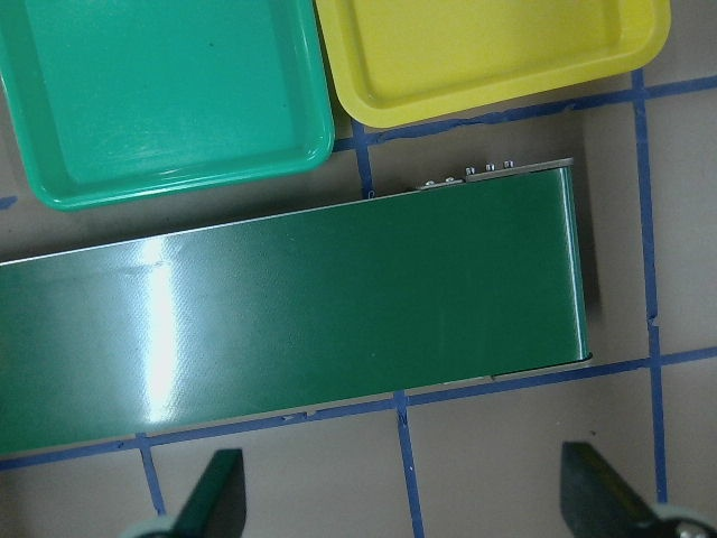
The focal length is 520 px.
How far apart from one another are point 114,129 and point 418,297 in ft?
0.946

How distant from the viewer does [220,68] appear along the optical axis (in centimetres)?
42.7

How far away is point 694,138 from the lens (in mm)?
440

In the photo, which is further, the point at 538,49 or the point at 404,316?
the point at 538,49

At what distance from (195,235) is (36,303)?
0.435 feet

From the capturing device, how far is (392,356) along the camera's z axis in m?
0.399

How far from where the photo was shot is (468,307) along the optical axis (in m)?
0.393

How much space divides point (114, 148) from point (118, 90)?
0.048 m

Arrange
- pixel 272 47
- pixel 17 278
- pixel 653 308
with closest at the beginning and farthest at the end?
pixel 17 278
pixel 272 47
pixel 653 308

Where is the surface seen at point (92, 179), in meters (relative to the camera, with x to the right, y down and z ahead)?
(-0.229, -0.076, 0.443)

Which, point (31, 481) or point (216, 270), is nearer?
point (216, 270)

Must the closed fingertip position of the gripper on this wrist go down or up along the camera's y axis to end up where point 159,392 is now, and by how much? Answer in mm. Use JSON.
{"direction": "down", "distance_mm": 38}

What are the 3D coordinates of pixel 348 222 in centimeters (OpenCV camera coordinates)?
(-0.9, -3.4, 38.2)

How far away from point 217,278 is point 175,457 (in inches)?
8.25

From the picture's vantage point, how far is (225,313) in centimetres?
39.4

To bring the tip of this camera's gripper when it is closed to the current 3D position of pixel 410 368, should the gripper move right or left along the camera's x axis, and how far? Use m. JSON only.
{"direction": "right", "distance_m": 0.026}

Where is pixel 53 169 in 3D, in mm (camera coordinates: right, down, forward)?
(-255, -82, 431)

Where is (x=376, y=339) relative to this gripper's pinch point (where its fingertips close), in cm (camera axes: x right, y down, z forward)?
(0.1, -0.4, 23.7)

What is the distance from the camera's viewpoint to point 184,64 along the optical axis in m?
0.426

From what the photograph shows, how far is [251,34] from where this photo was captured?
422mm

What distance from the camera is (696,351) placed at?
1.564ft

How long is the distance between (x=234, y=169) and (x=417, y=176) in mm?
152

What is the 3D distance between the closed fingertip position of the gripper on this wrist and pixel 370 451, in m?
0.349

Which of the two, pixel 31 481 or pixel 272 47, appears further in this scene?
pixel 31 481

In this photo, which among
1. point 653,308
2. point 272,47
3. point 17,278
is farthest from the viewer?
point 653,308

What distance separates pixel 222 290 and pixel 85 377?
12.8cm

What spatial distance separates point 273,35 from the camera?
0.422 meters
